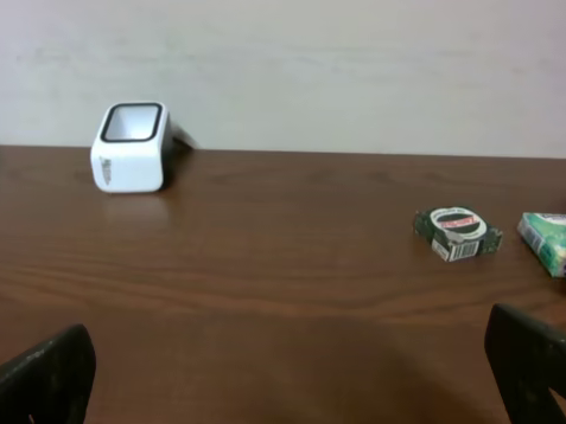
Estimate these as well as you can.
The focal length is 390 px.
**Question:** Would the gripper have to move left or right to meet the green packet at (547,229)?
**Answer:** Right.

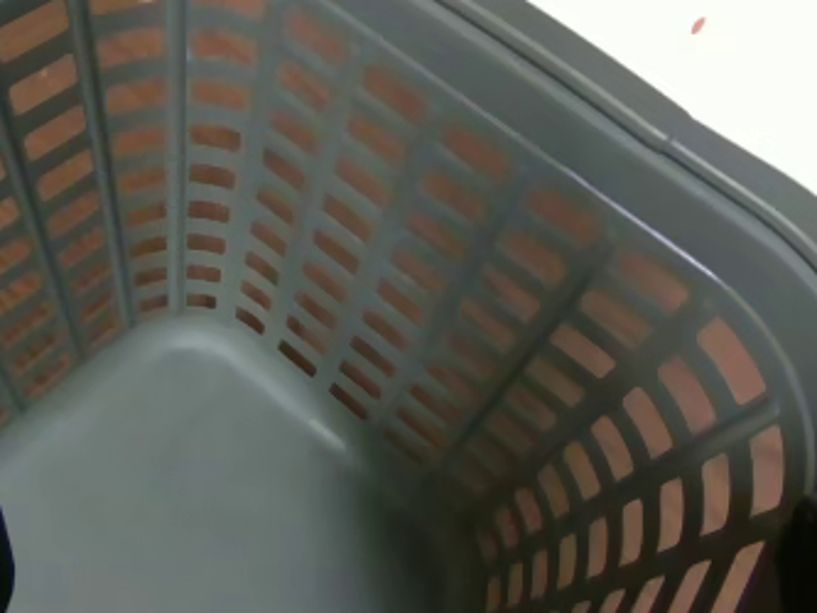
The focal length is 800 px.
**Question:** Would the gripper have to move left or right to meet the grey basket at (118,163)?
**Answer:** Left.

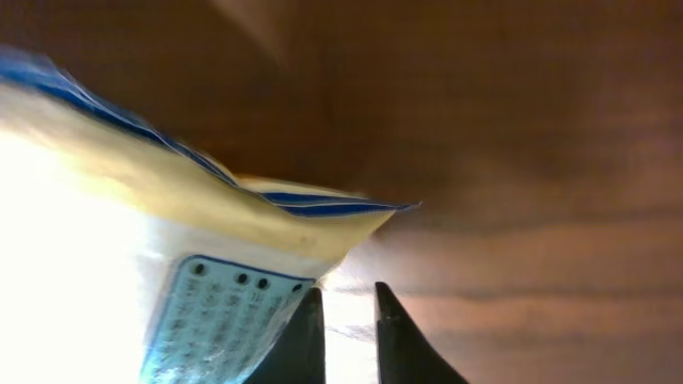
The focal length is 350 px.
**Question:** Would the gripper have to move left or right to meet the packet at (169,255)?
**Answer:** Left.

